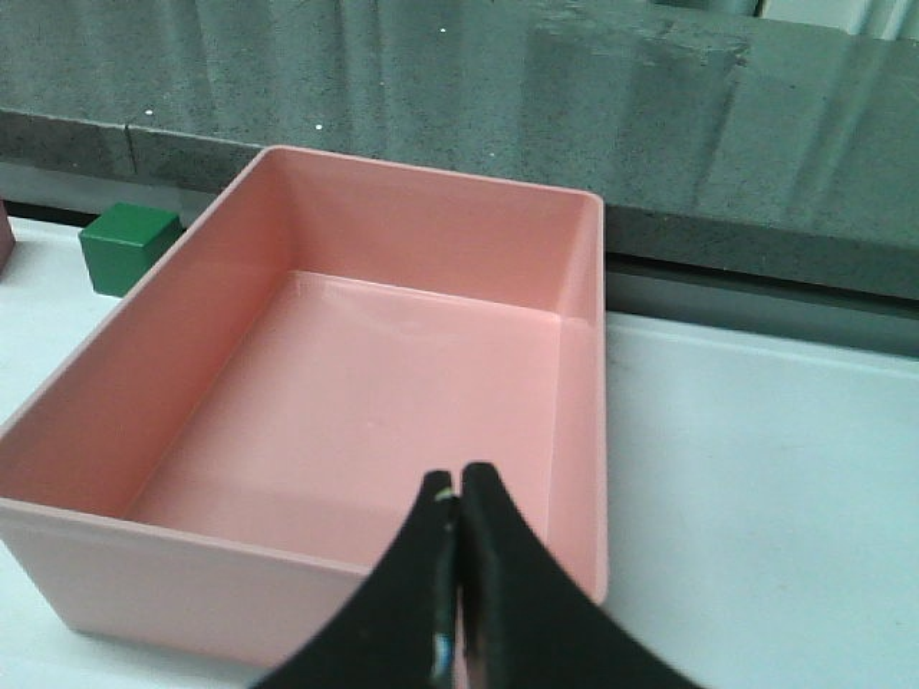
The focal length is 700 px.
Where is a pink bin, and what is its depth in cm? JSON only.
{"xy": [346, 432], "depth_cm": 42.3}
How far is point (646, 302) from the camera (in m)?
0.547
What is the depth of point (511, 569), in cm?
8.2
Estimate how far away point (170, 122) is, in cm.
53.5
